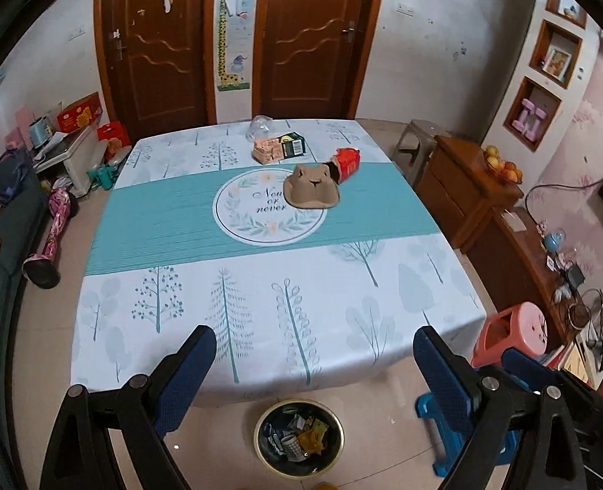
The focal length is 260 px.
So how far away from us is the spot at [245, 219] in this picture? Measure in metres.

0.423

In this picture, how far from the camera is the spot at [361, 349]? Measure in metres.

0.299

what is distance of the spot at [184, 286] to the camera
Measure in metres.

0.336

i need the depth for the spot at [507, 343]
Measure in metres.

0.745

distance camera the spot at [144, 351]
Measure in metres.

0.269

